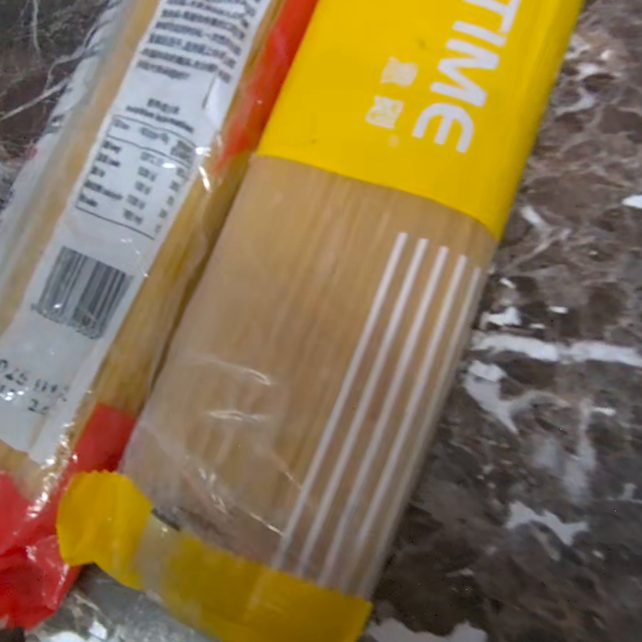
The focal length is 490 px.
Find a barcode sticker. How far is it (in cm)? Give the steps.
Location: (172, 103)
Opposite edges: (82, 173), (173, 218)
Size in pixels = √((173 - 82)² + (218 - 173)²) = 102 px
Actual size ≈ 3.2 cm
Depth = focal length × actual size / size in pixels = 490 × 3.2 / 102 = 15.4 cm
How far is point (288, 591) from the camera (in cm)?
11.2
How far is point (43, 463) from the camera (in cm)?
13.8
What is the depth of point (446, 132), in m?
0.133
